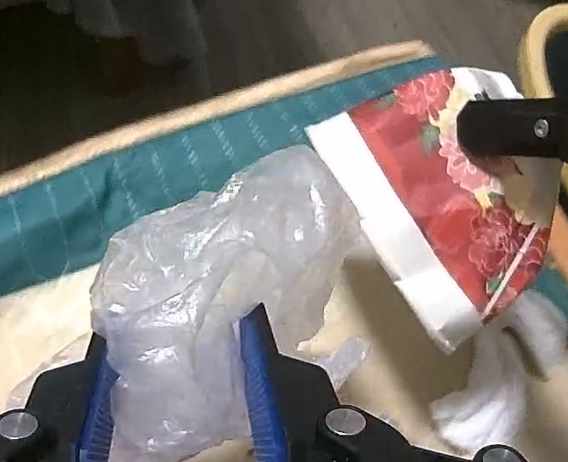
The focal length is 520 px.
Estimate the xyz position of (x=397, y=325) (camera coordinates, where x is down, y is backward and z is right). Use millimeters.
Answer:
(45, -243, 55)

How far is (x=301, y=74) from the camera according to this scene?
0.301 meters

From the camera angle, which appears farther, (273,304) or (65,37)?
(65,37)

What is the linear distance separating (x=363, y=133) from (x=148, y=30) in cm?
37.2

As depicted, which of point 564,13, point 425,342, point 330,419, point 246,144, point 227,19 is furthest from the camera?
point 227,19

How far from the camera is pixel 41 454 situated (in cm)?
7.0

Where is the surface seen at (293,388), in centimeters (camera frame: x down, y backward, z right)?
(2.9, -9.3, 0.2)

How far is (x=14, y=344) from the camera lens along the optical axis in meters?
0.205

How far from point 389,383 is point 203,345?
0.132 metres

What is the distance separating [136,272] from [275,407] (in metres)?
0.057

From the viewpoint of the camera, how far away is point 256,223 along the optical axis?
0.451ft

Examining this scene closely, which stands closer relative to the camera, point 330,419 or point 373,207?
point 330,419

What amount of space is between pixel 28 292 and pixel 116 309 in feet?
0.401

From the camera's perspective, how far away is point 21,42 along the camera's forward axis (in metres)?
0.579

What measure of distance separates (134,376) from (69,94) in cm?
52.3

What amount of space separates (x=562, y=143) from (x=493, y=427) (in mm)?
142

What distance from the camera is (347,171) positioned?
0.185 metres

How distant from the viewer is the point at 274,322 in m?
0.137

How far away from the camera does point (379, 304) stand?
0.246m

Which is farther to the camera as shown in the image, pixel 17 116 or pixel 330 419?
pixel 17 116

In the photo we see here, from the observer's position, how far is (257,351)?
10.6cm

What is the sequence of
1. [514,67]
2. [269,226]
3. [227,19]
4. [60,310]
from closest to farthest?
[269,226]
[60,310]
[227,19]
[514,67]

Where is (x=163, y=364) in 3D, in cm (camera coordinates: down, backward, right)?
(3.2, -11.9, -2.8)
